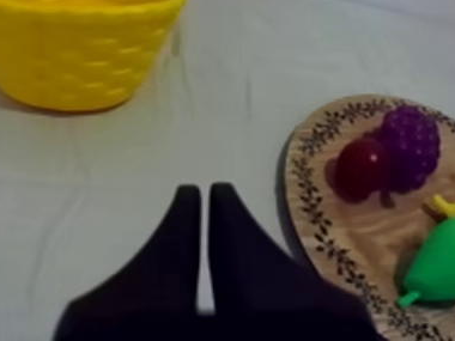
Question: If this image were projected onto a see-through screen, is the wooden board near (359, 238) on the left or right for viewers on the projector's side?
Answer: right

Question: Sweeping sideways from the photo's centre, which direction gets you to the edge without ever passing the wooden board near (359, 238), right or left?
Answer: left

